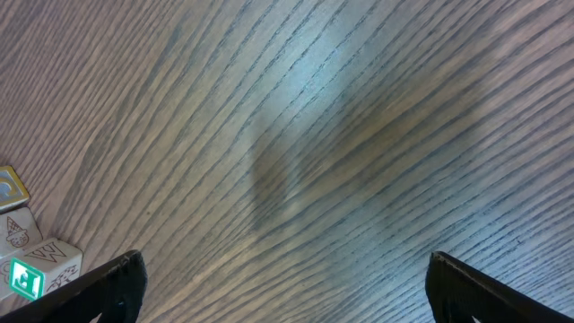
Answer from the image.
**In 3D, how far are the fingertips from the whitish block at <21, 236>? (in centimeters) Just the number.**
24.7

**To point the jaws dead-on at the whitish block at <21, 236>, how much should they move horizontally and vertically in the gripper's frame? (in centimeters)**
left 20.8, down 7.7

